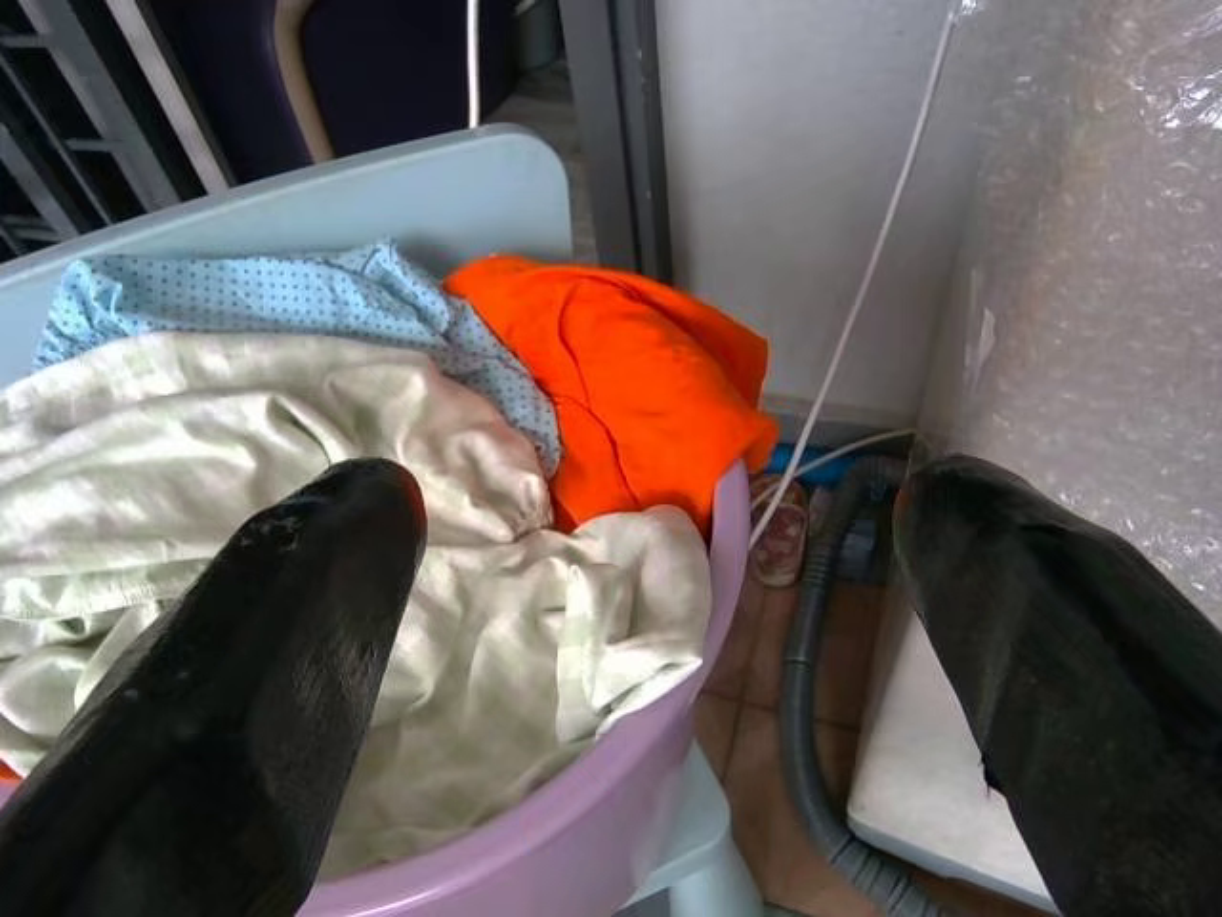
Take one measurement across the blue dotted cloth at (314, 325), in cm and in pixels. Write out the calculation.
Actual size ≈ 23.1 cm
Edges: (66, 274), (526, 370)
Apparent size = √((526 − 66)² + (370 − 274)²) = 470 px
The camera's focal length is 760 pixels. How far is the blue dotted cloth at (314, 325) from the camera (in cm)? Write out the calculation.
Depth = focal length × actual size ÷ apparent size = 760 × 23.1 ÷ 470 = 37.4 cm
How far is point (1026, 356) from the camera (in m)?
0.292
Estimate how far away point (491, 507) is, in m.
0.353
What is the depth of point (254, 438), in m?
0.315
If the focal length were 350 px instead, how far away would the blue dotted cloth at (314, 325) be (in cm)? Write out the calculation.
Depth = focal length × actual size ÷ apparent size = 350 × 23.1 ÷ 470 = 17.2 cm
